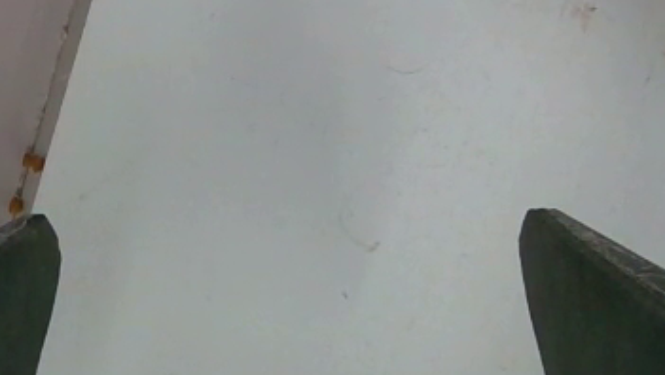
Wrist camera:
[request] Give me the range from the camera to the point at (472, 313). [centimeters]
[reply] 24.0 cm
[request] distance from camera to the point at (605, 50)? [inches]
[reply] 8.9 in
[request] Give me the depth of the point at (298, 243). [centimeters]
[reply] 26.0 cm
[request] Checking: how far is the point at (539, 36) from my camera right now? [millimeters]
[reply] 233 mm
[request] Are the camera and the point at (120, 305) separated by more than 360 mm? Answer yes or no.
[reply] No
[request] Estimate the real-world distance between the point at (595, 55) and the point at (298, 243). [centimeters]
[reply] 10.5 cm
